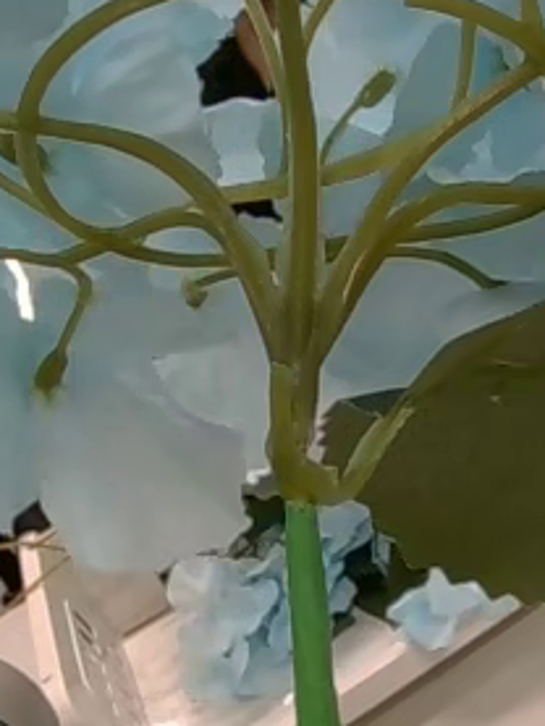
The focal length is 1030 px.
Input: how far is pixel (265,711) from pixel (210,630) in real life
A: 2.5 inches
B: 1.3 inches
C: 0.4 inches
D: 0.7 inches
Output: A
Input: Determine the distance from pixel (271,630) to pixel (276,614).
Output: 0.4 inches.
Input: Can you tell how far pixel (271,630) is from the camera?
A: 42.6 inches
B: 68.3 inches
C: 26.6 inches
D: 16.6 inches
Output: C
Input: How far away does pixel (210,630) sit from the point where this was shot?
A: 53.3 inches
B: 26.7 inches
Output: B
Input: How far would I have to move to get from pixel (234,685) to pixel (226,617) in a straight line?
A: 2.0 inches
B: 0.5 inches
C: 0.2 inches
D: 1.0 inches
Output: A
